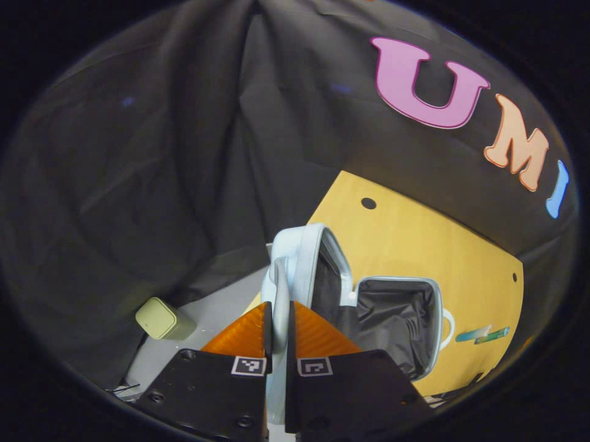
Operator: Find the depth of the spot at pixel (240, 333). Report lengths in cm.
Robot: About 8.8 centimetres.
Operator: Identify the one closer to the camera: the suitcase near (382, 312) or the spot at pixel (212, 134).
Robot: The suitcase near (382, 312).
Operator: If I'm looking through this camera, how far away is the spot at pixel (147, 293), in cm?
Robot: About 54.6 centimetres.
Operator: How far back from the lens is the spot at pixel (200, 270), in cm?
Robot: About 79.9 centimetres.
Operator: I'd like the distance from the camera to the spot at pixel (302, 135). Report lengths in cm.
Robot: About 62.9 centimetres.
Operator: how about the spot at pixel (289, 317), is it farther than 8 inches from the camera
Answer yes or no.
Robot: No.
